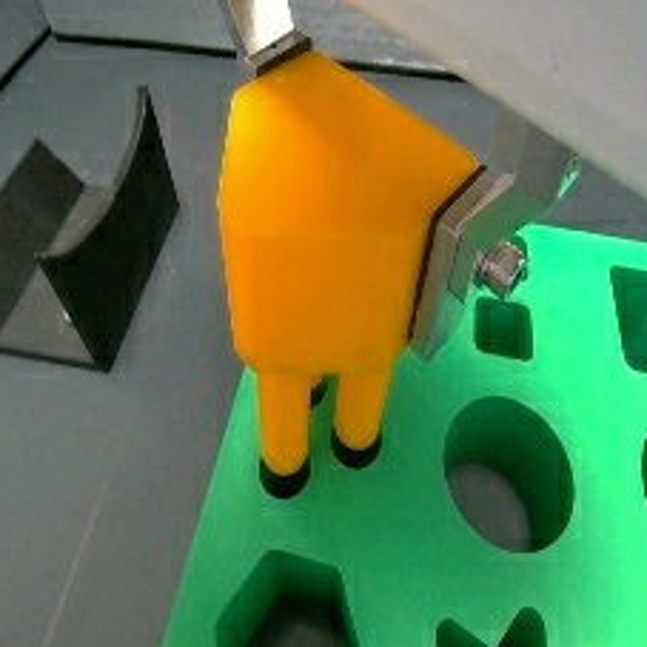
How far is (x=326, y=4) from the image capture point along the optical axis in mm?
424

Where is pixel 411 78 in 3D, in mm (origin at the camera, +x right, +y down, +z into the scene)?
(83, -173, 423)

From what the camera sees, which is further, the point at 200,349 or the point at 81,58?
the point at 81,58

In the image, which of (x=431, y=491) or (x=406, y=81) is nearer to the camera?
(x=431, y=491)

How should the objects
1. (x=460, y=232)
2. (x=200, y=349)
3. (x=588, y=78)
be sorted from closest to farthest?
(x=588, y=78) → (x=460, y=232) → (x=200, y=349)

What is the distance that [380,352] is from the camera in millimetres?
140

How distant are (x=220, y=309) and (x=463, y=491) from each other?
171mm

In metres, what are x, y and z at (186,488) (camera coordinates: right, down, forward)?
(-0.073, 0.066, 0.235)

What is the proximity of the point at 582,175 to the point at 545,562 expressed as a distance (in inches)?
10.61

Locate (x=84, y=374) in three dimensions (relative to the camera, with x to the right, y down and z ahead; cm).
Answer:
(-14.7, 2.4, 27.2)

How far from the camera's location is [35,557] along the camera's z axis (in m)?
0.22

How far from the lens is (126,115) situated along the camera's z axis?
408 millimetres

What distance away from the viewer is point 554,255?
0.788 feet

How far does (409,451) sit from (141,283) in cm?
20.3

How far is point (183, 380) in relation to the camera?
0.881 ft

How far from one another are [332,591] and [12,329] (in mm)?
240

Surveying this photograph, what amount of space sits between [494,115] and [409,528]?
0.32 m

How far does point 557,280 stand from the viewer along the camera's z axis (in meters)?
0.23

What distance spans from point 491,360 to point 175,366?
0.18 metres

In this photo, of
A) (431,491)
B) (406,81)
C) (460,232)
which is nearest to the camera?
(460,232)

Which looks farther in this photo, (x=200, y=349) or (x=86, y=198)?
(x=86, y=198)

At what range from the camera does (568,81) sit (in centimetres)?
6.3

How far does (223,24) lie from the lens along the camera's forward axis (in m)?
0.45
